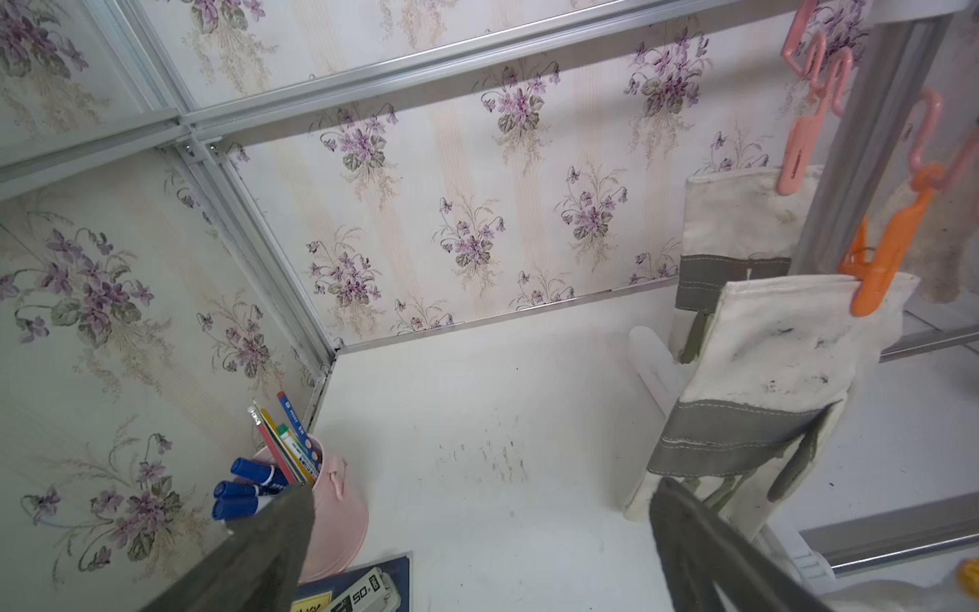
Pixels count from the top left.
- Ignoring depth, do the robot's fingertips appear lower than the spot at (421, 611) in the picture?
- No
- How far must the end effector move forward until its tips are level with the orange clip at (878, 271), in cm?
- 11.2 cm
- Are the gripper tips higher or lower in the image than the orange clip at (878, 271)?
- Lower
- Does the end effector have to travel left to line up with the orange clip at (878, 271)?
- No
